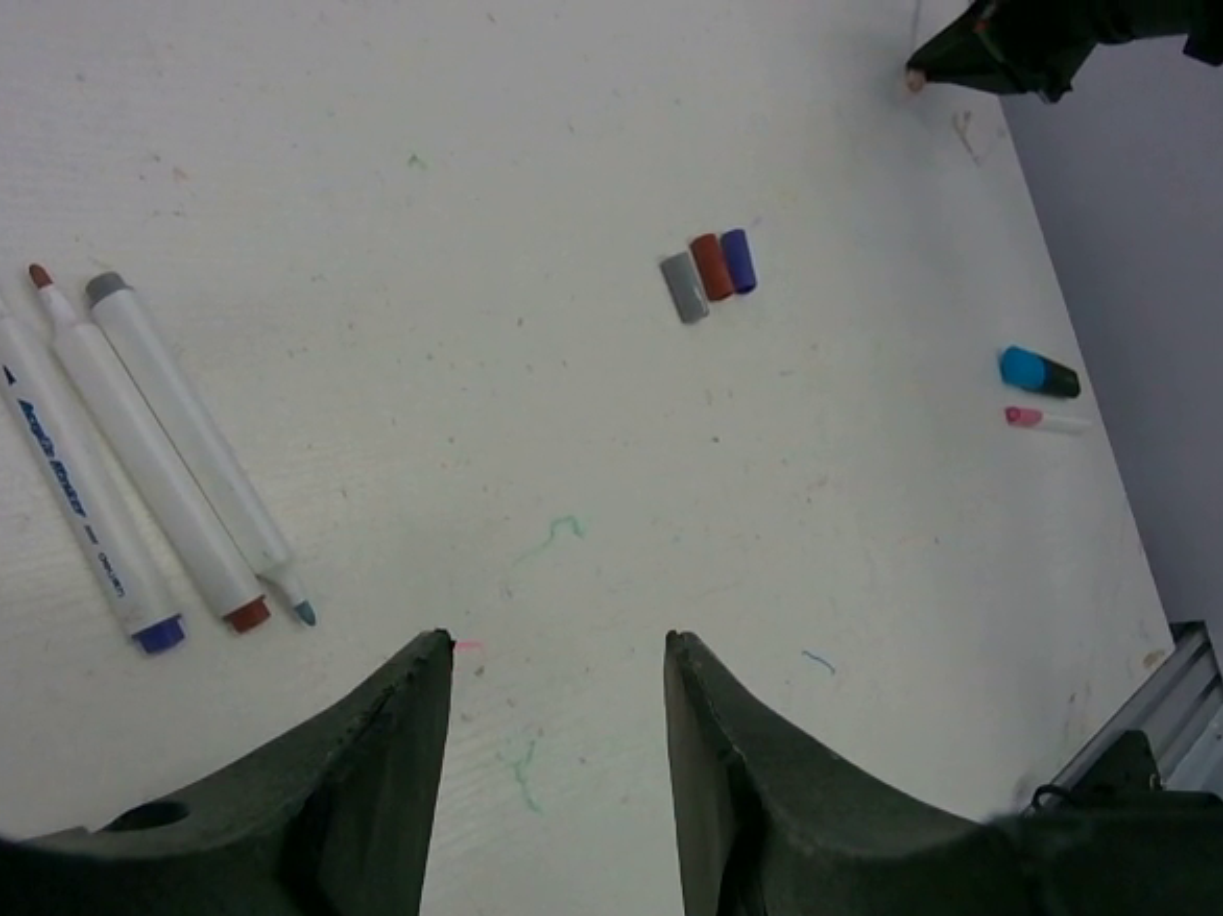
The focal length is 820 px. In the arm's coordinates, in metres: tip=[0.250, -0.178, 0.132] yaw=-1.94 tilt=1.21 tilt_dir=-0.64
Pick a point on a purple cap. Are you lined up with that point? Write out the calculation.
Purple cap: at (157, 637)
Spot straight below the gripper: (341, 682)
Gap right in the image: about -0.053 m
Gap up in the image: about 0.009 m
Image right, in the arm's axes = (cos(yaw), sin(yaw)) = (cos(-1.94), sin(-1.94)) = (-0.361, -0.933)
Image up, in the arm's axes = (-sin(yaw), cos(yaw)) = (0.933, -0.361)
Move = gap right * image right + gap up * image up = -0.053 * (-0.361, -0.933) + 0.009 * (0.933, -0.361) = (0.028, 0.046) m
New position = tip + move = (0.250, -0.178) + (0.028, 0.046) = (0.278, -0.132) m
Length of the move = sqrt(0.028^2 + 0.046^2) = 0.054 m
Lined up (within 0.02 m)? 0.054 >= 0.02, so no
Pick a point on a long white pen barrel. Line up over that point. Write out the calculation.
Long white pen barrel: at (38, 395)
Spot straight below the gripper: (341, 682)
Gap right in the image: about -0.088 m
Gap up in the image: about 0.068 m
Image right, in the arm's axes = (cos(yaw), sin(yaw)) = (cos(-1.94), sin(-1.94)) = (-0.361, -0.933)
Image up, in the arm's axes = (-sin(yaw), cos(yaw)) = (0.933, -0.361)
Move = gap right * image right + gap up * image up = -0.088 * (-0.361, -0.933) + 0.068 * (0.933, -0.361) = (0.095, 0.058) m
New position = tip + move = (0.250, -0.178) + (0.095, 0.058) = (0.345, -0.120) m
Length of the move = sqrt(0.095^2 + 0.058^2) = 0.111 m
Lined up before the move (within 0.02 m)? 0.111 >= 0.02, so no
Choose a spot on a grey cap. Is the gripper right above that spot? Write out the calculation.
Grey cap: at (107, 282)
Spot straight below the gripper: (341, 682)
Gap right in the image: about -0.078 m
Gap up in the image: about 0.103 m
Image right, in the arm's axes = (cos(yaw), sin(yaw)) = (cos(-1.94), sin(-1.94)) = (-0.361, -0.933)
Image up, in the arm's axes = (-sin(yaw), cos(yaw)) = (0.933, -0.361)
Move = gap right * image right + gap up * image up = -0.078 * (-0.361, -0.933) + 0.103 * (0.933, -0.361) = (0.124, 0.036) m
New position = tip + move = (0.250, -0.178) + (0.124, 0.036) = (0.374, -0.142) m
Length of the move = sqrt(0.124^2 + 0.036^2) = 0.129 m
Lined up (within 0.02 m)? 0.129 >= 0.02, so no
